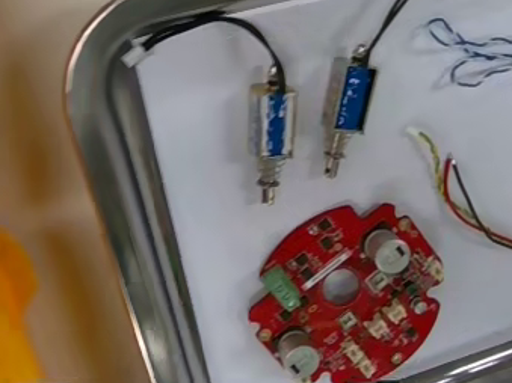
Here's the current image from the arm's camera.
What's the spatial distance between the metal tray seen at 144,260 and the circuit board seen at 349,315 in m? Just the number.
0.111

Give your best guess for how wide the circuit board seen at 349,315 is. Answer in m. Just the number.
0.091

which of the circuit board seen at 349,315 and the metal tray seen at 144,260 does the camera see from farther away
circuit board

